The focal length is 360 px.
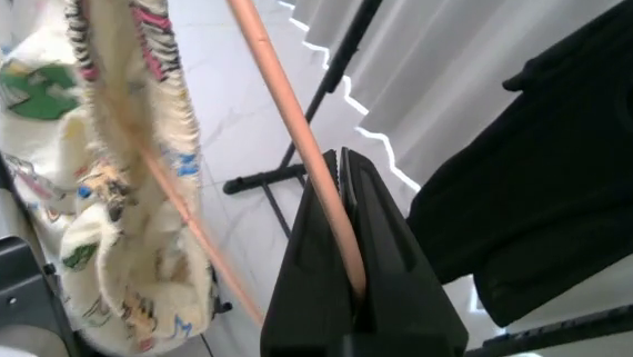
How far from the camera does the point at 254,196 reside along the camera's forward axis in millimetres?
1226

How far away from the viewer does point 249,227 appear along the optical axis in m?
1.16

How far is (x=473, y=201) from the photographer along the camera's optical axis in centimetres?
62.5

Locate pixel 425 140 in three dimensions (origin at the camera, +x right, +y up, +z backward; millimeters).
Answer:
(467, 163, -1542)

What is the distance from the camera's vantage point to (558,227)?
0.41 m

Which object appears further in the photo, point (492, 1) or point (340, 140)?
point (340, 140)

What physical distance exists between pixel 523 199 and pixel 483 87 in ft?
2.94

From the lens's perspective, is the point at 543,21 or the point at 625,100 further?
the point at 543,21

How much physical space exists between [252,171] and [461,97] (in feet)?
2.71

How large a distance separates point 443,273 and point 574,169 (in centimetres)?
26.1

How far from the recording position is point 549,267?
15.96 inches

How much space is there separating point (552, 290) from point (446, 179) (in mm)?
423

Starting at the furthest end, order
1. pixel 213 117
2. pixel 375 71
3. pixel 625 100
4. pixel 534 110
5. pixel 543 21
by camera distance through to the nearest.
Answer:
1. pixel 375 71
2. pixel 213 117
3. pixel 543 21
4. pixel 534 110
5. pixel 625 100

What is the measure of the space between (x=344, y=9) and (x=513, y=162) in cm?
130.1

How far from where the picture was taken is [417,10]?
1389mm

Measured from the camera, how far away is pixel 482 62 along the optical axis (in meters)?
1.25

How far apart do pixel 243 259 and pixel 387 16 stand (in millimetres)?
1144

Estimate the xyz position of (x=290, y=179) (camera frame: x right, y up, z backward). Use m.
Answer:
(-0.096, -0.003, -1.308)

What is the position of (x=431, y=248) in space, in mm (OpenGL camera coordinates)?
(217, -132, -686)

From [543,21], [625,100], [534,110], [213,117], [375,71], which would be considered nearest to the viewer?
[625,100]

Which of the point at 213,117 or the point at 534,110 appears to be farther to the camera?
the point at 213,117

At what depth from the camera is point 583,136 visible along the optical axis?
0.47 metres

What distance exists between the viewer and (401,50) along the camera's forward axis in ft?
4.97
